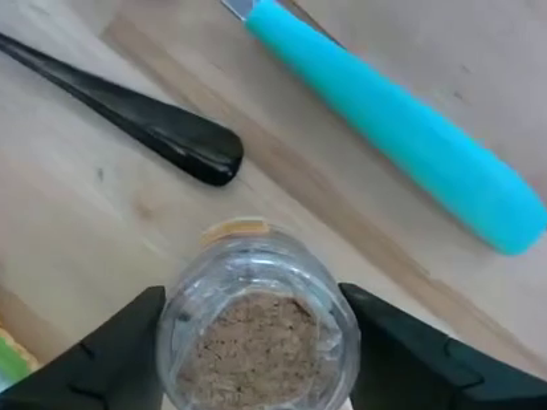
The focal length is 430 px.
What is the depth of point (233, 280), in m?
0.089
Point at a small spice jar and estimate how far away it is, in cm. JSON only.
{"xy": [260, 337], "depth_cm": 8.8}
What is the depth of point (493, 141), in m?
0.136
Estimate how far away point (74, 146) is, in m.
0.144
